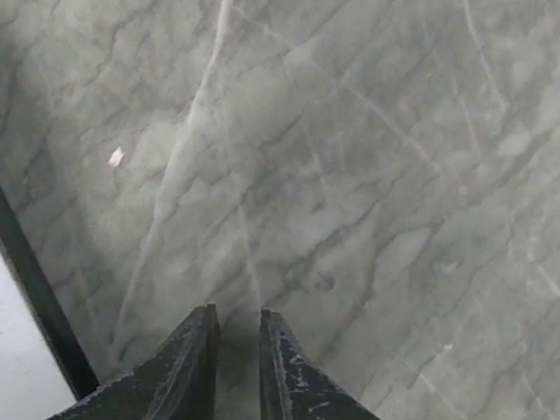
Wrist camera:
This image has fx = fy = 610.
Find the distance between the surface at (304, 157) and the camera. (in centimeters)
15.2
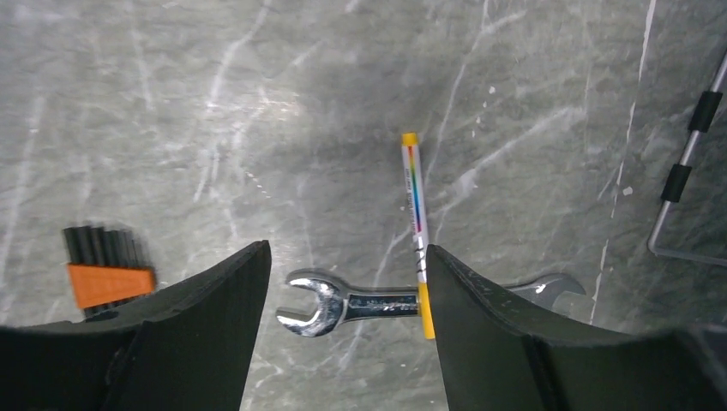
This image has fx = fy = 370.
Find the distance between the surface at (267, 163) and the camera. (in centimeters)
23.5
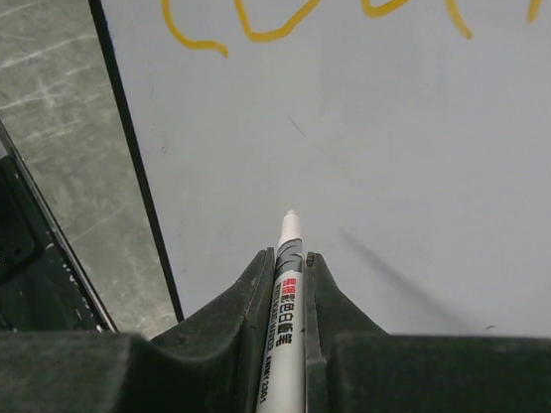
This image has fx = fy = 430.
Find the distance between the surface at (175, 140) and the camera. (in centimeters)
22.6
